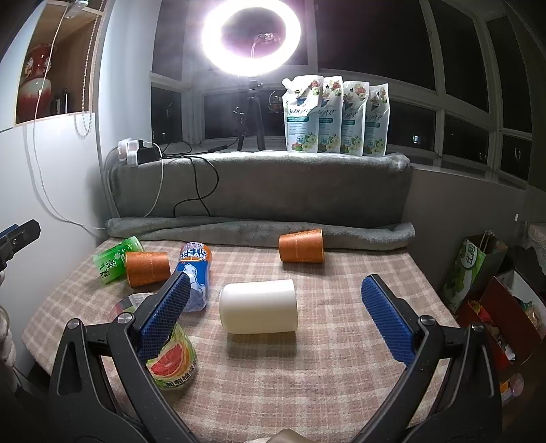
Find which of the white cup at pixel x=258, y=306 and point x=392, y=132 lies farther from the camera. Answer: Point x=392, y=132
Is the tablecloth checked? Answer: Yes, the tablecloth has a checked pattern.
Point x=104, y=209 — depth? Answer: About 51.4 cm
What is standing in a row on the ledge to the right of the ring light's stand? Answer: Four white, green and blue pouches are standing in a row on the ledge.
Depth reading at the grapefruit-label jar at pixel x=172, y=357? Answer: About 15.8 cm
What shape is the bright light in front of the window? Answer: The bright light is shaped like a ring.
Compute the depth of the grey blanket roll at pixel x=259, y=231 in camera coordinates. Answer: About 45.7 cm
